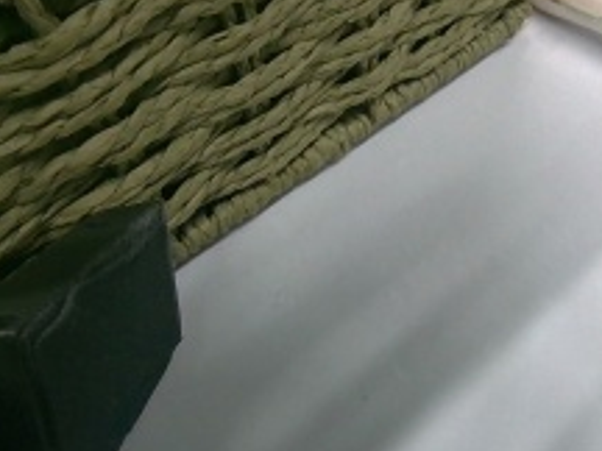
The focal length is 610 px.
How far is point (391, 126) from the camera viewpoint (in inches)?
5.83

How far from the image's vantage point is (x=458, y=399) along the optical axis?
0.360 ft

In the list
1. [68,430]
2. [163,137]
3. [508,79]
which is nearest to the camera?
[68,430]

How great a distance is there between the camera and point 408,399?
0.111m

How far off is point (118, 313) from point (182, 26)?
44 millimetres

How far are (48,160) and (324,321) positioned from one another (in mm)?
57

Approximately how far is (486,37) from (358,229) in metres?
0.063

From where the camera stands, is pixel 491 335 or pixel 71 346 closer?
pixel 71 346

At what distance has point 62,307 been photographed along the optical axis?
0.069m

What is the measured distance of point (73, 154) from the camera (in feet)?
0.316

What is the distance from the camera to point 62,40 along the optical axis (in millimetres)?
83

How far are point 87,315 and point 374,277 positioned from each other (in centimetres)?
6.6

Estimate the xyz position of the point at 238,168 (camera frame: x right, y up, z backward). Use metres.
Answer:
(-0.012, 0.011, -0.124)

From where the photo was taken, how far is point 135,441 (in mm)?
112

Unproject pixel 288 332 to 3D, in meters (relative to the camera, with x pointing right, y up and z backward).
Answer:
(-0.002, -0.021, -0.121)

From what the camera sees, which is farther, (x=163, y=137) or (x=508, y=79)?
(x=508, y=79)

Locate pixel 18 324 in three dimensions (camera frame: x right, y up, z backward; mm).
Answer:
(-28, -10, -64)

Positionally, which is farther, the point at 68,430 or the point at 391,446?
the point at 391,446

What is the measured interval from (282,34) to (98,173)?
0.128 ft

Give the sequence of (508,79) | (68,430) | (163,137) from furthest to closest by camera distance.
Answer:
1. (508,79)
2. (163,137)
3. (68,430)

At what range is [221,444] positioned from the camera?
11.0cm

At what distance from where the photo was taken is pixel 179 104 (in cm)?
10.3

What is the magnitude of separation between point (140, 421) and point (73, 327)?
50mm
